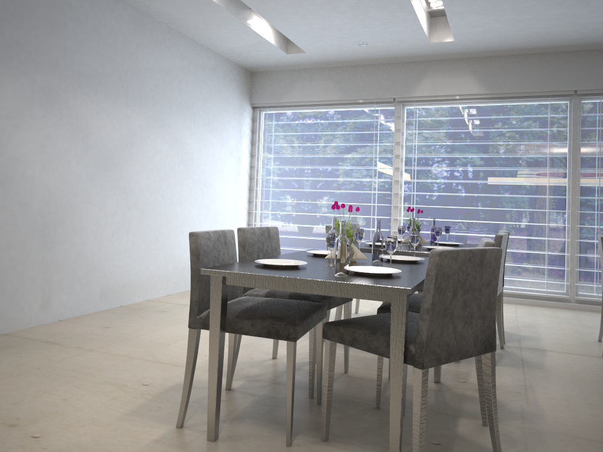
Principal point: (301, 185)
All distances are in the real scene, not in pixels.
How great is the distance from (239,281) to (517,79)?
4349 millimetres

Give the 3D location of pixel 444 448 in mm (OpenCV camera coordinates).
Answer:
(533, 982, 1937)

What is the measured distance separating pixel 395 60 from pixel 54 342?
4220 millimetres

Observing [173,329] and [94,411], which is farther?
[173,329]

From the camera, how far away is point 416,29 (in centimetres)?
466

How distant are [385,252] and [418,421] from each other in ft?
5.31

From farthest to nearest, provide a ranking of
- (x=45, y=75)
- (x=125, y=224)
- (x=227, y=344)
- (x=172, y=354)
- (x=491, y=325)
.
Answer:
(x=125, y=224) > (x=45, y=75) > (x=227, y=344) > (x=172, y=354) > (x=491, y=325)

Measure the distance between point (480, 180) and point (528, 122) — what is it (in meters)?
0.77

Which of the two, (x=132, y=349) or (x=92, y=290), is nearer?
(x=132, y=349)

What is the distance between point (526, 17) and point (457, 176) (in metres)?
1.84

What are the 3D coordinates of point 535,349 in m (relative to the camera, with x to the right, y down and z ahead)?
(1.54, 1.08, 3.43)

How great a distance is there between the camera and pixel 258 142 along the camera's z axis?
644cm

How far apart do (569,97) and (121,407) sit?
4876 millimetres

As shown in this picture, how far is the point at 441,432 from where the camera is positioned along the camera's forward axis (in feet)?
6.81

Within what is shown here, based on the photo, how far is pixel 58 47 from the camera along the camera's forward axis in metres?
3.65

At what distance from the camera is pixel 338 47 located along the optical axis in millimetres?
5255

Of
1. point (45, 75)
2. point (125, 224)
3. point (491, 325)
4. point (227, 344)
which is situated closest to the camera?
point (491, 325)

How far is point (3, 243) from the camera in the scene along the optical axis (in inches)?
129

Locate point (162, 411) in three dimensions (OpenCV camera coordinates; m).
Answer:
(-0.58, 0.95, 2.18)

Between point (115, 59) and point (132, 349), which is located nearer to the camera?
point (132, 349)

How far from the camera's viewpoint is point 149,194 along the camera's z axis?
15.1ft

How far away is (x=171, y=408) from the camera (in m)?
2.21

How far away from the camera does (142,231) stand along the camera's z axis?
454 centimetres
